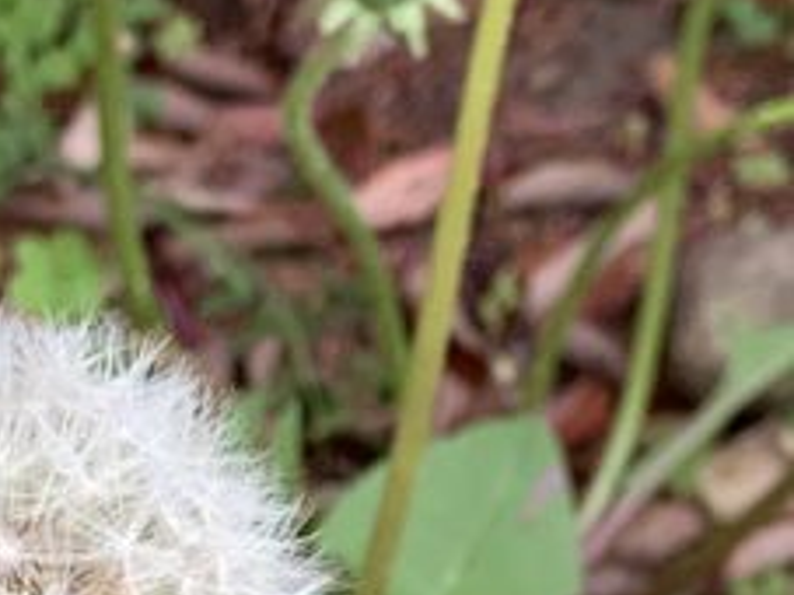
How far is it from pixel (99, 414) over to the dandelion stem at (344, 197)? Reply in plain English.
Estimated: 103mm.
Pixel (159, 547) is it farther from camera than the dandelion stem at (344, 197)? Reply YES or NO.
NO.
Checking: how far is pixel (190, 463) from pixel (159, 547)? Reply in plain English.
About 10mm, straight-line.
At what distance from the camera does pixel (190, 463) appear? Reply in plain English.
The depth is 348mm.
How far from the camera would you say pixel (131, 526) is? Reply in plain English.
The depth is 340mm.
If I'm looking through this camera, how far away is pixel (99, 414)? Reply in plain English.
Approximately 347mm.
